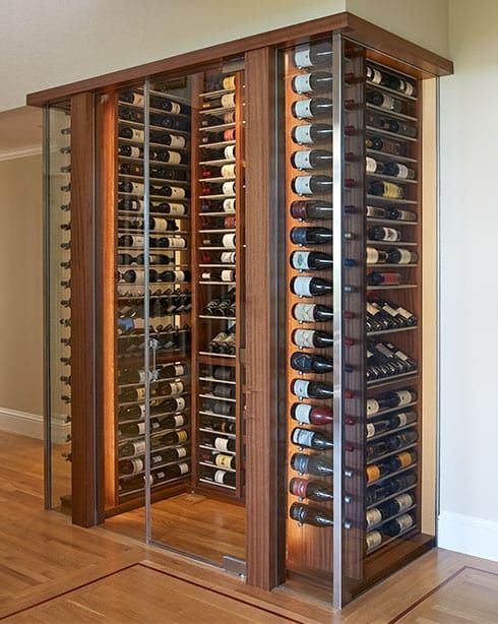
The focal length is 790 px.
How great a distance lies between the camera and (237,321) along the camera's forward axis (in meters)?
3.84

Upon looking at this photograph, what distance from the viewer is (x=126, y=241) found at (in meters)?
4.39

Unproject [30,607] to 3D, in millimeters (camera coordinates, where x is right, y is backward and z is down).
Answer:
(-968, -3514, 1311)

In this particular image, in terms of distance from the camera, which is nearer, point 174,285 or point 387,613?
point 387,613

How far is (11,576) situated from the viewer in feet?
12.7

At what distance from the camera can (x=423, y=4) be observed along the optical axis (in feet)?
12.5

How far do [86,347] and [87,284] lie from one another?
1.20 feet

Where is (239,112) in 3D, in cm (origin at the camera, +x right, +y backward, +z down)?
(-5, -377, -95)

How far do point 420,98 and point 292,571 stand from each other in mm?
2427

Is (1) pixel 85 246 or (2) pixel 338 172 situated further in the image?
(1) pixel 85 246

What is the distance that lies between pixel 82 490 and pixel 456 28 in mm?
3254

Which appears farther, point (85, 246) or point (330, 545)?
point (85, 246)

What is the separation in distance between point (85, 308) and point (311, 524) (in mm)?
1855

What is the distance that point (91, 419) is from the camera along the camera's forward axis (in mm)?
4598

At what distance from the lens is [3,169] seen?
7273mm

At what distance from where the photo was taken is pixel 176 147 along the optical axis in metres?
4.06

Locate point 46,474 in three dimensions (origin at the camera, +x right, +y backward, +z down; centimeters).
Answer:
(-126, -491, 101)

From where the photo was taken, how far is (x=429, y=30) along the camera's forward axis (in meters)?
3.87

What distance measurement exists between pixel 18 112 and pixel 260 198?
2285 mm

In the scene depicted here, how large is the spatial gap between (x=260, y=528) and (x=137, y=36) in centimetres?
260

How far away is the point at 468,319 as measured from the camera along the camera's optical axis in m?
4.05
